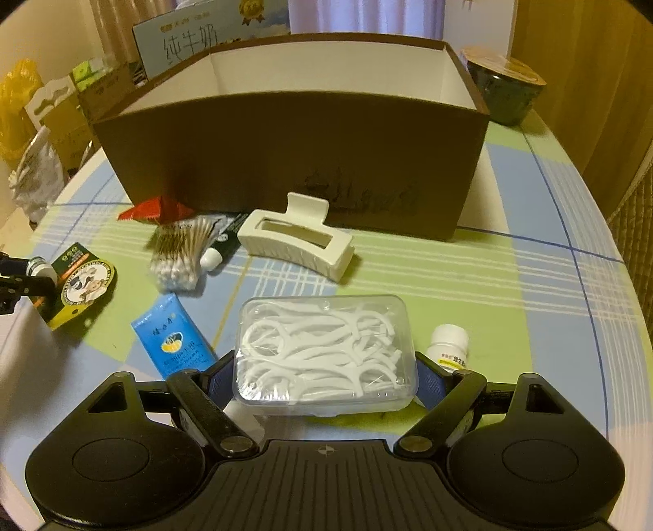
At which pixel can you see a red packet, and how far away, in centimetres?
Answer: (157, 206), 23.1 centimetres
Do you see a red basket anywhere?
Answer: no
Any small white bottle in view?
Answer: yes
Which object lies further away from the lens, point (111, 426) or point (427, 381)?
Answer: point (427, 381)
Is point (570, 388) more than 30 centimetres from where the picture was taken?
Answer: no
